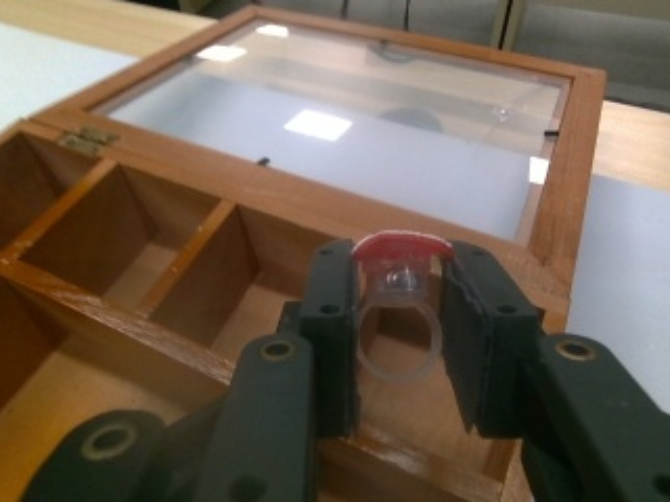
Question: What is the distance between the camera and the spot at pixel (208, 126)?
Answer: Around 10.1in.

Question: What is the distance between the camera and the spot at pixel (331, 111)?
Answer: Around 10.6in.

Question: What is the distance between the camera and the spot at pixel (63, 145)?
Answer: Around 8.4in.

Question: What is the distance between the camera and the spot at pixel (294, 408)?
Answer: Around 2.3in.

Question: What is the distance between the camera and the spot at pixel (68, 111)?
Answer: Around 9.2in.

